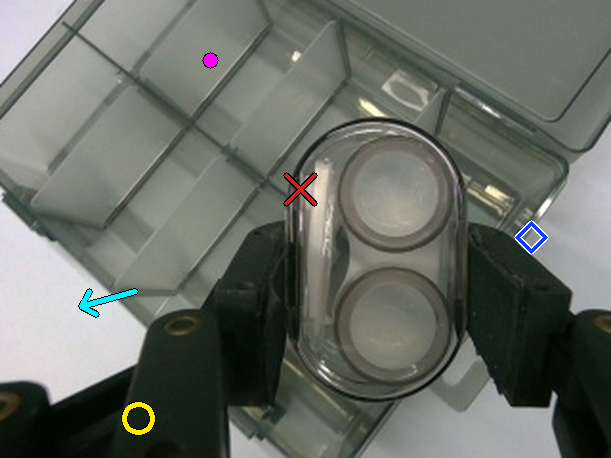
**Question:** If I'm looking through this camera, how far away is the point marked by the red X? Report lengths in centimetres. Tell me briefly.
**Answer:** Somewhere near 8.7 cm.

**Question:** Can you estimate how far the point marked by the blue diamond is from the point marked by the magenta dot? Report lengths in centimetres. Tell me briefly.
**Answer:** Roughly 15.8 cm in a straight line.

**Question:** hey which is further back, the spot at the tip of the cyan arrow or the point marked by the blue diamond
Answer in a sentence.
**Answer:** My answer is the spot at the tip of the cyan arrow.

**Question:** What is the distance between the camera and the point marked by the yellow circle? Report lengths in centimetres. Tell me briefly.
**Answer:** Roughly 4.9 cm from the viewpoint.

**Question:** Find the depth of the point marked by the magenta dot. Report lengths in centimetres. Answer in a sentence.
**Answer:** The depth is 18.8 cm.

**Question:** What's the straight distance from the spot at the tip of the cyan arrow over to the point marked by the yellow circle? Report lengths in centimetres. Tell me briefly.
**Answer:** 17.3 cm or so.

